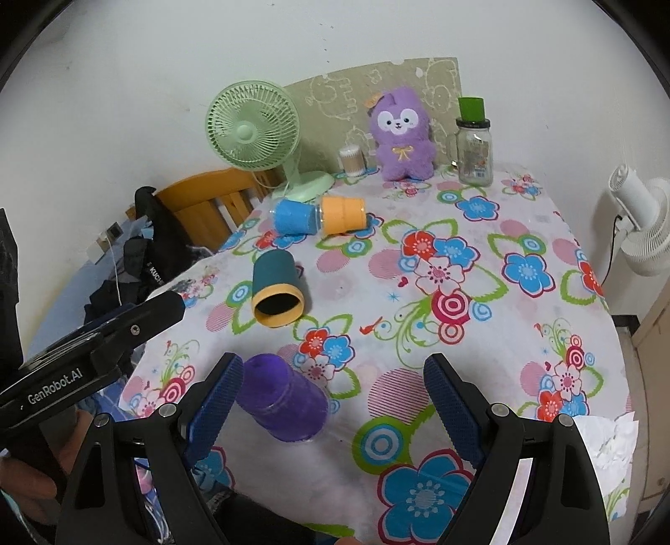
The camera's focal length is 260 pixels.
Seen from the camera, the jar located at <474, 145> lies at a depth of 387 millimeters.
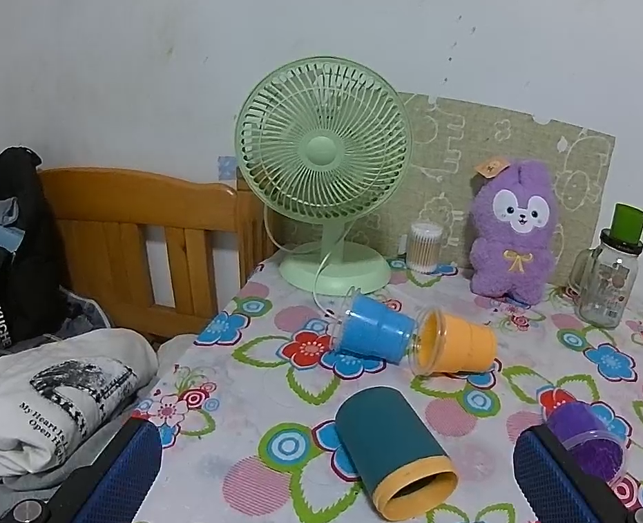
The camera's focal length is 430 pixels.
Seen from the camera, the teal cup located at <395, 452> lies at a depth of 280 millimeters.
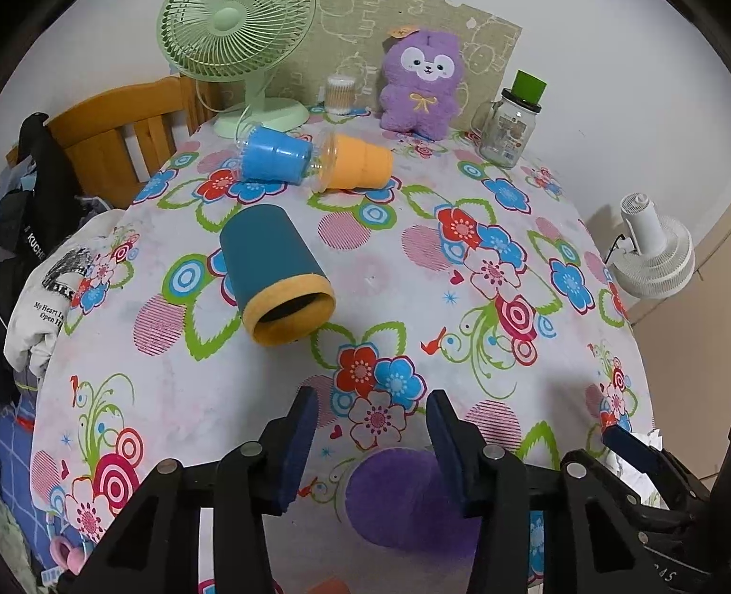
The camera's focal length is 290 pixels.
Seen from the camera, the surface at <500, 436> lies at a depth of 192 millimeters.
